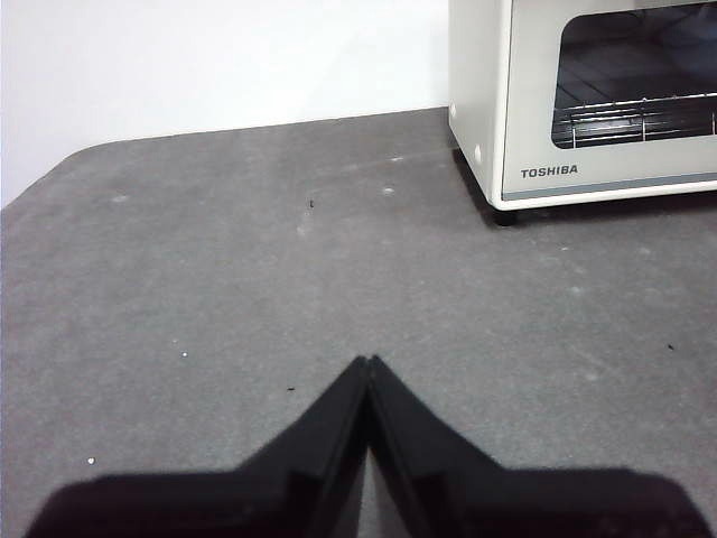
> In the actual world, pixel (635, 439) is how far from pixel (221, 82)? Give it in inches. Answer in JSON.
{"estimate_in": 24.6}
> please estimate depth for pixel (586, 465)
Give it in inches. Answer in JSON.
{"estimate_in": 9.2}
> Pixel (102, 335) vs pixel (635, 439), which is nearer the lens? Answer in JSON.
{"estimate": "pixel (635, 439)"}
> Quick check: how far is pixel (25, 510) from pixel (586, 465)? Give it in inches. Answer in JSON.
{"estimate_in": 10.4}
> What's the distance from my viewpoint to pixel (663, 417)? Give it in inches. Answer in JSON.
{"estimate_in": 9.9}
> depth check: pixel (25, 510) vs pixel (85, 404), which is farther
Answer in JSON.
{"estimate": "pixel (85, 404)"}
